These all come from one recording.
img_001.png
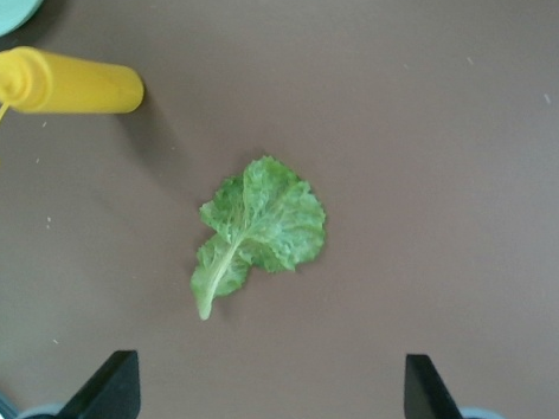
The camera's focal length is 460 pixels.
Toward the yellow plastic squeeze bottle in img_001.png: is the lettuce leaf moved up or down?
up
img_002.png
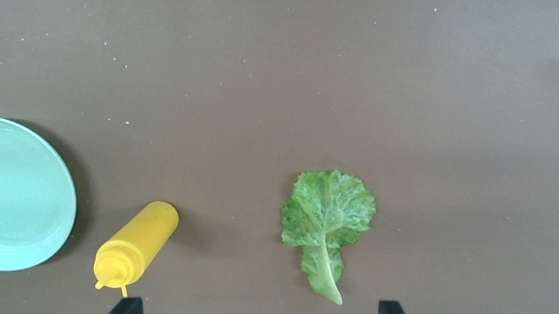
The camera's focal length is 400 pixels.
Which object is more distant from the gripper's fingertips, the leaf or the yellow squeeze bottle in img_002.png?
leaf
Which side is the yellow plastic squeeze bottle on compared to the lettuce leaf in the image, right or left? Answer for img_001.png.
left
